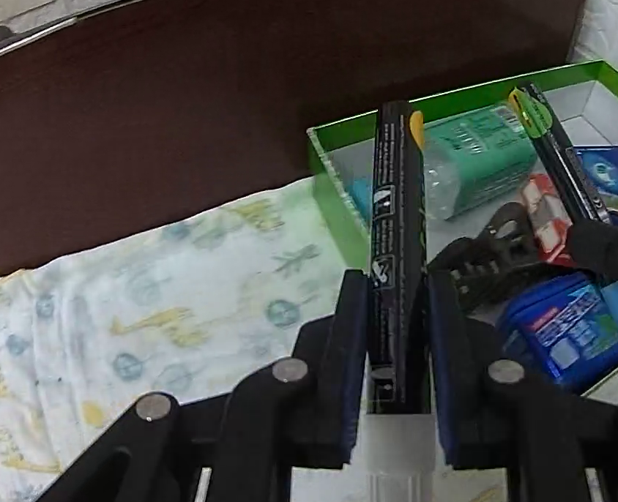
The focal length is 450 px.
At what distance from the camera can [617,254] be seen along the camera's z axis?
119 millimetres

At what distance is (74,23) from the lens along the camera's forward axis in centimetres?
17.1

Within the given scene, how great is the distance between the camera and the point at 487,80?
301 mm

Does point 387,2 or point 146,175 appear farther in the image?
point 146,175

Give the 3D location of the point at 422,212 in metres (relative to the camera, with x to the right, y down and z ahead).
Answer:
(0.031, -0.010, 0.121)

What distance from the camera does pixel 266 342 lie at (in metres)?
0.262

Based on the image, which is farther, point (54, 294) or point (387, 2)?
point (54, 294)

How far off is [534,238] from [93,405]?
11.02 inches

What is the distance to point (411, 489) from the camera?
0.096 m

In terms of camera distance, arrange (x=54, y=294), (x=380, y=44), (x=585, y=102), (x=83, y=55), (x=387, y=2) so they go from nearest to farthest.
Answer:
(x=83, y=55) → (x=387, y=2) → (x=380, y=44) → (x=54, y=294) → (x=585, y=102)

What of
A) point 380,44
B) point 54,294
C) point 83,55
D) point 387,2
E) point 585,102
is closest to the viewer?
point 83,55

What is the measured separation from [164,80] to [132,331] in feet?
0.500

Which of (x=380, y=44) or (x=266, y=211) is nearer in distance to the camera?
(x=380, y=44)

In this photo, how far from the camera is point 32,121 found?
19.8cm

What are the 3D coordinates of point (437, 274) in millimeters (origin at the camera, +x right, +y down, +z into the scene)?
(33, 6, 113)

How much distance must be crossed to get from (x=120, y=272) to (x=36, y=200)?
0.078 meters

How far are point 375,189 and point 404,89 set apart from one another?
0.184 m

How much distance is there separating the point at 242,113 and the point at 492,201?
18.5cm

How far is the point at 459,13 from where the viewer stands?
0.802 feet

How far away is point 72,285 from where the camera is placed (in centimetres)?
28.1

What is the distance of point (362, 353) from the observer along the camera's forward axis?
9.2cm

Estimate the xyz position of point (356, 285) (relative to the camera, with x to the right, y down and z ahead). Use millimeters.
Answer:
(12, 9, 112)

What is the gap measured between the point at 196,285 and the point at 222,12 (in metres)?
0.167
